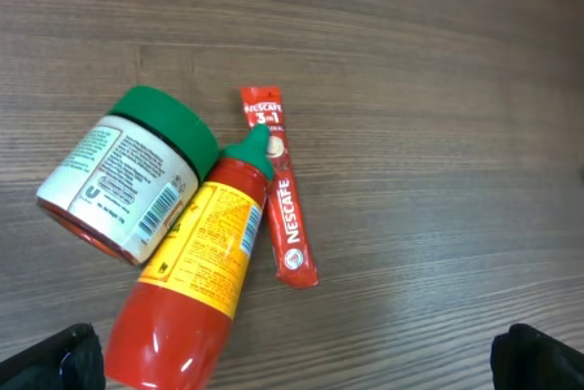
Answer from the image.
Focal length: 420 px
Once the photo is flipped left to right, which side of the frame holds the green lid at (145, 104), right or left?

Right.

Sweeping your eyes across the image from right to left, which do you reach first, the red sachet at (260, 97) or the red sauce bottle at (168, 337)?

The red sachet.

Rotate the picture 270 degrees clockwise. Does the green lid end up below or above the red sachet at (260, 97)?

Below.

